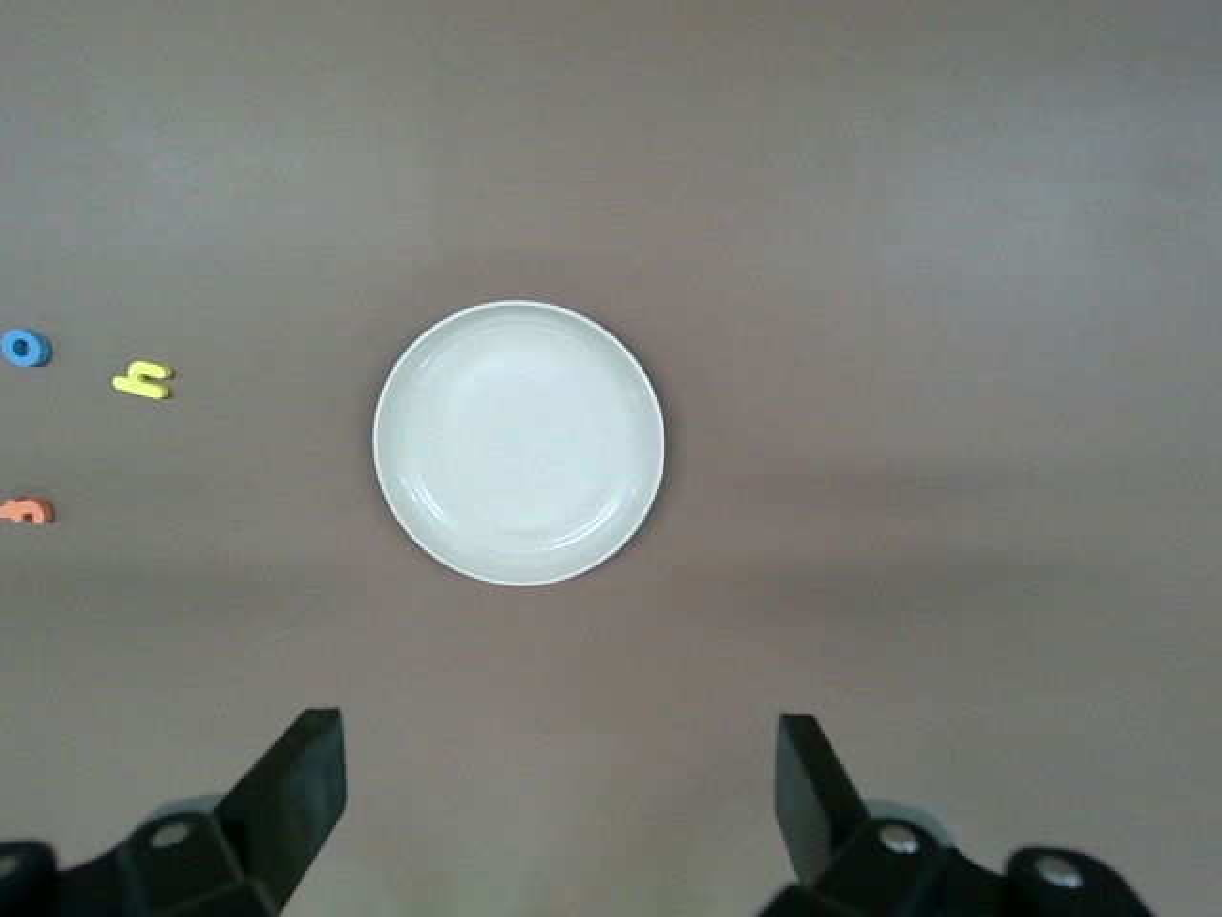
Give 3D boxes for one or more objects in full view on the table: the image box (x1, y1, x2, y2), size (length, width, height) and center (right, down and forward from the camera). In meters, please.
1. white plate: [372, 300, 664, 586]; [0.194, 0.194, 0.018]; [-0.063, -0.009, 0.520] m

